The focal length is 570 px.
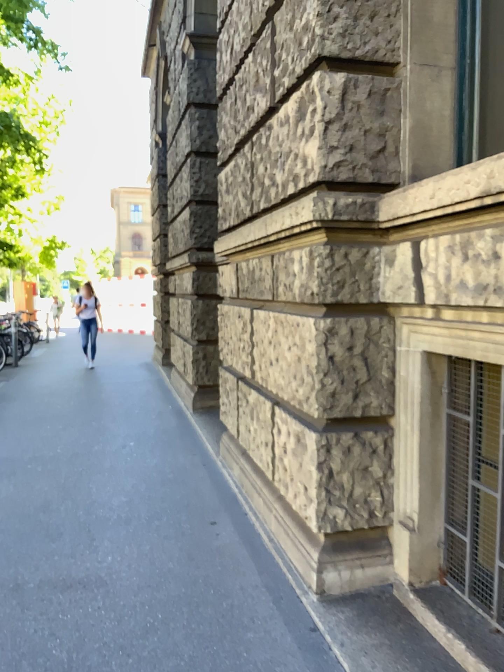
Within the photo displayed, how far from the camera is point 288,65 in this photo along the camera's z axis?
2689 mm

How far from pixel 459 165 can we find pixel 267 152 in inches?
40.6

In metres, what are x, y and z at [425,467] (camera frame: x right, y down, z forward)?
(0.72, 0.55, 2.35)

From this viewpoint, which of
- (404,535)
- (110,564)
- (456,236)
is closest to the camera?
(456,236)

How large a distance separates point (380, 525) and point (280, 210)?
1.56 metres

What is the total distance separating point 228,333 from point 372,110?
214 cm

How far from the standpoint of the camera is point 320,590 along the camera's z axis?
8.34 feet

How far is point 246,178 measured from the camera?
3457 mm

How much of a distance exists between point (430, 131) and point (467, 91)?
0.25 m

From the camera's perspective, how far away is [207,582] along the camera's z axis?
107 inches

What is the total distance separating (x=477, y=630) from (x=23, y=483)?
333 cm

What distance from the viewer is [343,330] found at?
2465 millimetres

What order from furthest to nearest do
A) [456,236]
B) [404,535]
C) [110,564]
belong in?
1. [110,564]
2. [404,535]
3. [456,236]

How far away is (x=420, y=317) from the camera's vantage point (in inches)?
88.8

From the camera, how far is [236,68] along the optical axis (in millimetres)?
3793

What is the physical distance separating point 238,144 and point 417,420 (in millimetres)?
2198

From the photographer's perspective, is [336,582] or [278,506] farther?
[278,506]

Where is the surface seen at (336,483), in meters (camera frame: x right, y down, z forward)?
(0.37, 0.66, 2.50)

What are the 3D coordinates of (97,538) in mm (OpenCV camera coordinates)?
(-897, 1174, 3260)

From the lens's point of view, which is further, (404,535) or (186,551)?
(186,551)

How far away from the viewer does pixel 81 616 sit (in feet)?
8.15

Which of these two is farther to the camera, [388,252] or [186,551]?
[186,551]

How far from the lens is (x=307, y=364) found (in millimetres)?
2537
